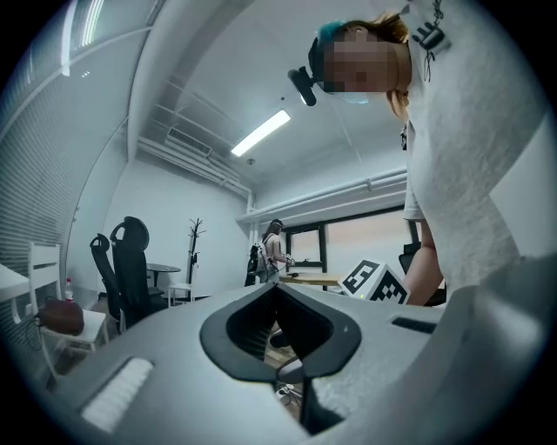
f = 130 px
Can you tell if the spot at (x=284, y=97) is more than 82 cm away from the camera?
Yep
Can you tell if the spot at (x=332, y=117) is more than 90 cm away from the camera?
Yep
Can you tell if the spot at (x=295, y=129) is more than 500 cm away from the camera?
Nope
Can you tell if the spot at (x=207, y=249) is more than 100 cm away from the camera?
Yep
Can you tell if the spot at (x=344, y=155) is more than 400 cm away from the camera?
Nope
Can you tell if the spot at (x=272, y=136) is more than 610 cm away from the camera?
Nope
